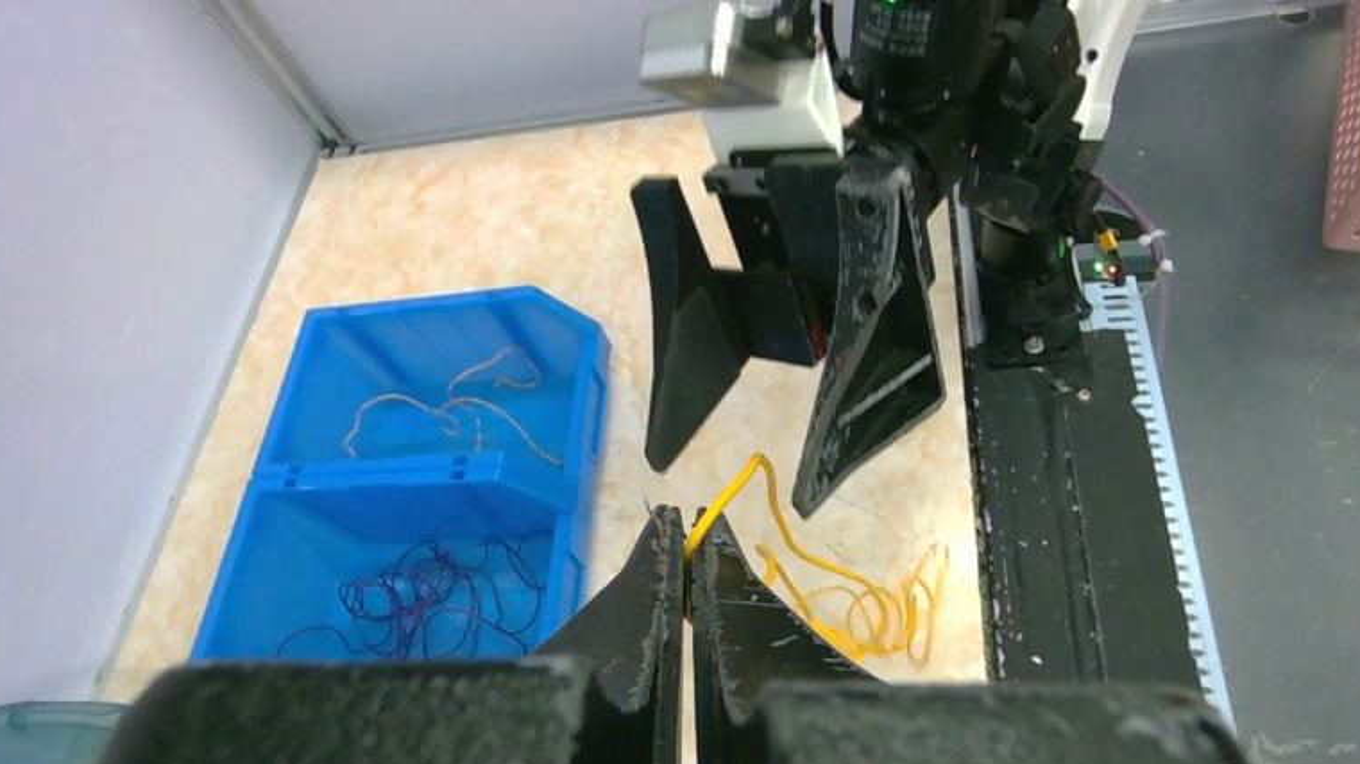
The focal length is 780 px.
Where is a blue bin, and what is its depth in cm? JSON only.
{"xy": [369, 568], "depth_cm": 63.3}
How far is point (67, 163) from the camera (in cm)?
66.2
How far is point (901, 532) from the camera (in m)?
0.555
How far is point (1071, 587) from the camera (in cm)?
50.8
